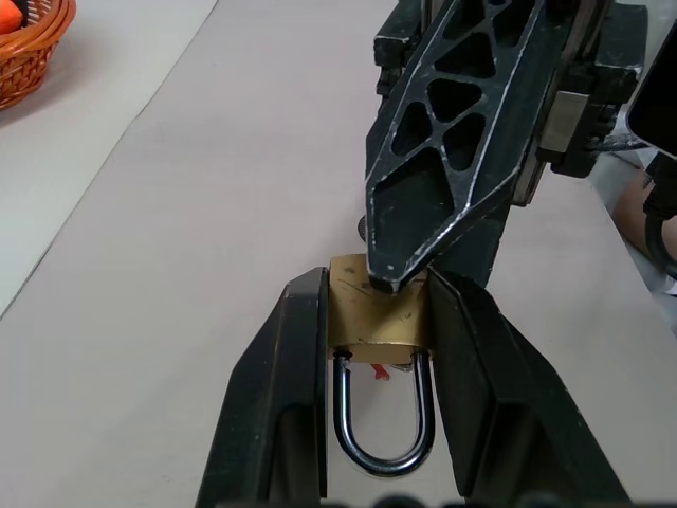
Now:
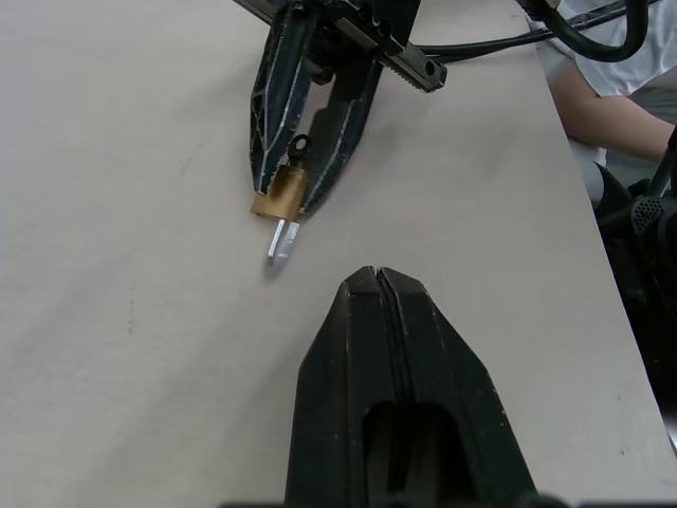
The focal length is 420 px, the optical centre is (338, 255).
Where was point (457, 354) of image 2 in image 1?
on the gripper
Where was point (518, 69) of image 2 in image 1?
[601, 246]
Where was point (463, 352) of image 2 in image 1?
on the gripper
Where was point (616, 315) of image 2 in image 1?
out of view
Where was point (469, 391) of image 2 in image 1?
on the gripper
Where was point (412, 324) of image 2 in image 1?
on the gripper
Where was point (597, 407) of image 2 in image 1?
out of view
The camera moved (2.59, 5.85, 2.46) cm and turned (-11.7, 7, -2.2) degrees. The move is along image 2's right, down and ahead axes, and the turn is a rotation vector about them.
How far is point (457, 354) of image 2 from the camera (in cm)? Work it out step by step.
Same point in image 1: it moves with the camera, so can't triangulate
Estimated depth ≈ 6.8 cm
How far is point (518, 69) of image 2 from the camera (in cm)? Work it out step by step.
Same point in image 1: (601, 246)
Lens distortion: small
Corrected for the turn = (601, 246) rotated by (11.7, -7, 2.2) degrees = (541, 171)
Disparity in y = 171 − 69 = 102 px
Pixels from centre = 171 − 255 = -84 px
Depth = (focal length × move down − pixels from centre × move ahead) / disparity = (420 × 5.85 − (-84) × 2.46) / 102 = (2457 − (-206.64)) / 102 = 2663.64 / 102 = 26.1 cm
